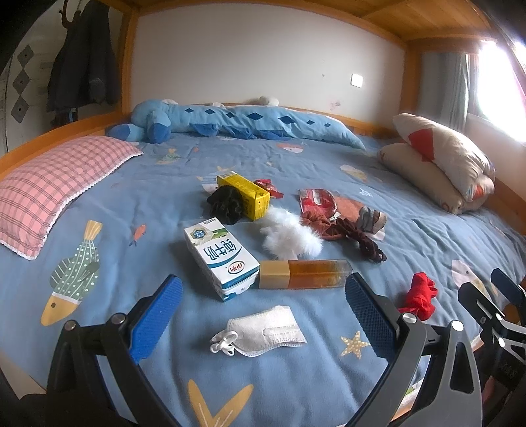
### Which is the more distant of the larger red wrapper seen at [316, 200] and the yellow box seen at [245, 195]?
The larger red wrapper.

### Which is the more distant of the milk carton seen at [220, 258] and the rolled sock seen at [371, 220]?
The rolled sock.

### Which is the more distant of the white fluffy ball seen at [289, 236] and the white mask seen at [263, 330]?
The white fluffy ball.

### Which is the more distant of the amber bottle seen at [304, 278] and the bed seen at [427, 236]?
The bed.

